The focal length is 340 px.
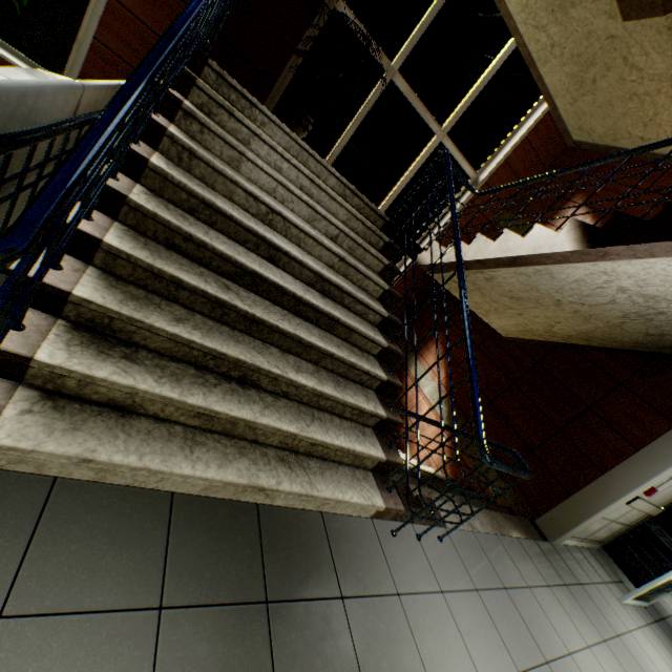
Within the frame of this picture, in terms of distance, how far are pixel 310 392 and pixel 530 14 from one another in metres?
6.18

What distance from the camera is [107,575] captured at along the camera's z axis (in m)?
1.32

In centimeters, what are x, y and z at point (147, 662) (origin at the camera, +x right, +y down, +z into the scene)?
(-68, 117, 121)

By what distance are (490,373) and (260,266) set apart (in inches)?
198

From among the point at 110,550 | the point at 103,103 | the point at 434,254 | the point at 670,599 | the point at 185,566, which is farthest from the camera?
the point at 670,599

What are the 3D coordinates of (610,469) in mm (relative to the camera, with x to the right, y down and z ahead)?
(3508, 1710, 4293)

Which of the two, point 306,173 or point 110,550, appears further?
point 306,173

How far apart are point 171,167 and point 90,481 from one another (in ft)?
6.33

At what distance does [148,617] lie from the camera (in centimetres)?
130

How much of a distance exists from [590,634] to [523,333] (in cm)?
369

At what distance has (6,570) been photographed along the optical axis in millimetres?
1155

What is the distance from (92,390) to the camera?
1589 millimetres

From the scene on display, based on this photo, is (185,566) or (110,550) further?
(185,566)

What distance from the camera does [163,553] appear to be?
1.49 meters

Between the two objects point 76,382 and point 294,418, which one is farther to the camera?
point 294,418

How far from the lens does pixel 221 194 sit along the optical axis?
8.41ft

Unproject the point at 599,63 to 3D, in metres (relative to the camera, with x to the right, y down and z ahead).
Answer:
(3.59, -3.72, 4.59)

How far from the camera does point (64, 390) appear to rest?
1.55 meters

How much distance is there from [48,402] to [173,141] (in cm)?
182

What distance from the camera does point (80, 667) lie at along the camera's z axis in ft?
3.61

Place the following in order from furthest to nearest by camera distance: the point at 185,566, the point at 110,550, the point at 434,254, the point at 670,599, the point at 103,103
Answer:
the point at 670,599 > the point at 434,254 > the point at 103,103 > the point at 185,566 > the point at 110,550

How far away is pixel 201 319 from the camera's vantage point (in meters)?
2.10

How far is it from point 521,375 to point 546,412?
0.72 meters
